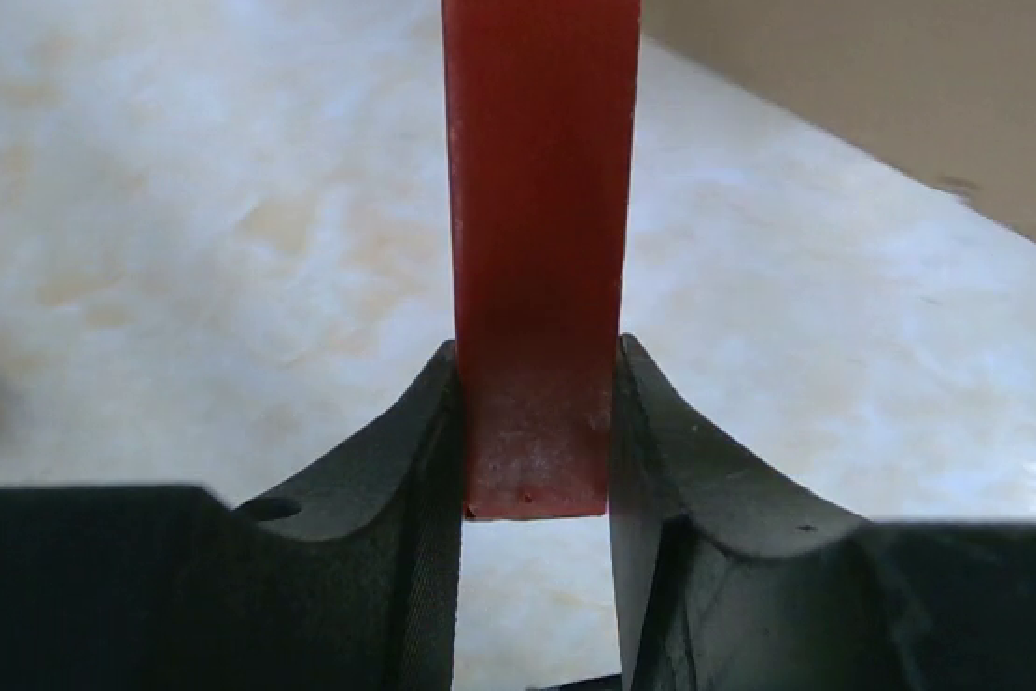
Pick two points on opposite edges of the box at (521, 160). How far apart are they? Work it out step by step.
Actual span ≈ 2.4 cm
Opposite edges: (448, 160), (630, 160)
Span in pixels = 630 − 448 = 182 px
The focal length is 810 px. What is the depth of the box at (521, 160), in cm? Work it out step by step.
Depth = focal length × actual span ÷ span in pixels = 810 × 2.4 ÷ 182 = 10.7 cm
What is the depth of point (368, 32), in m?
0.27
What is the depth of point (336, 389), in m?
0.34
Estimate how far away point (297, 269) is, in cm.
31.6
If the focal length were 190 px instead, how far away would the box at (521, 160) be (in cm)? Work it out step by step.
Depth = focal length × actual span ÷ span in pixels = 190 × 2.4 ÷ 182 = 2.5 cm
